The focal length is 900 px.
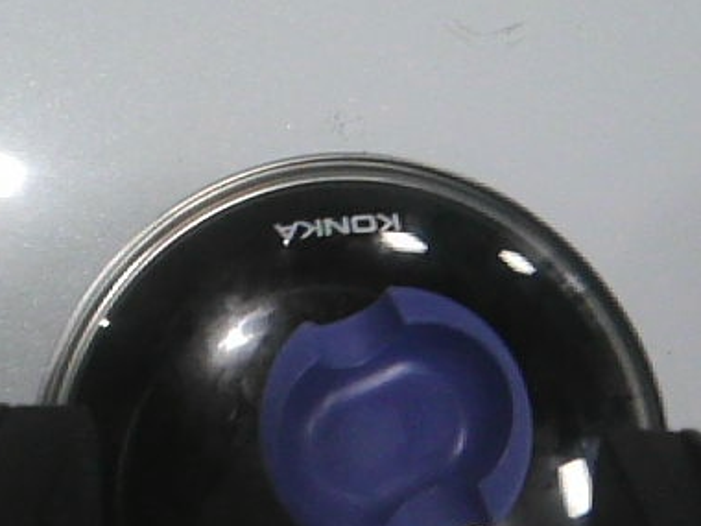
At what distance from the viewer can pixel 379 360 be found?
7.99 inches

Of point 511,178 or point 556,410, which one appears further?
point 511,178

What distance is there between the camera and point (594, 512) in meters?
0.11

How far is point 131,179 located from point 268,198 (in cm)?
11.3

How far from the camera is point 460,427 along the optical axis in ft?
0.66

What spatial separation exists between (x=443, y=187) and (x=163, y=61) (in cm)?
15.8

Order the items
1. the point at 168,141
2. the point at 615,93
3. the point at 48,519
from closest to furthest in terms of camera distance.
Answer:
1. the point at 48,519
2. the point at 168,141
3. the point at 615,93

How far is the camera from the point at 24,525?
8.2cm

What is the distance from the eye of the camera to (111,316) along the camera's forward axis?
24.4 cm

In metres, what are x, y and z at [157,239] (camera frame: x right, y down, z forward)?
(-0.054, -0.007, 0.254)

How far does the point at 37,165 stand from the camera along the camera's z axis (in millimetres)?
350

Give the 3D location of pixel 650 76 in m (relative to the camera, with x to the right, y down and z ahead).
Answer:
(0.132, -0.082, 0.399)

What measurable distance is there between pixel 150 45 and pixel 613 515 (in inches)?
12.52

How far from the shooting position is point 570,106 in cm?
39.0

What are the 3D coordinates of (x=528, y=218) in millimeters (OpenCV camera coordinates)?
(53, -13, 267)

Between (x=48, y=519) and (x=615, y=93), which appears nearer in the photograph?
(x=48, y=519)

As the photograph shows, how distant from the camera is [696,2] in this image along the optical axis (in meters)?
0.42

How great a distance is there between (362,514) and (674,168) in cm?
25.2

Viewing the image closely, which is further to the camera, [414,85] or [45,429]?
[414,85]

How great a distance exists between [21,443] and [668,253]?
322 mm

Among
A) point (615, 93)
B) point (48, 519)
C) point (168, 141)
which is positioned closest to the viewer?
point (48, 519)

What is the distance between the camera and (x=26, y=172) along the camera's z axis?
34.8cm

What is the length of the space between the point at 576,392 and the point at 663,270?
134mm
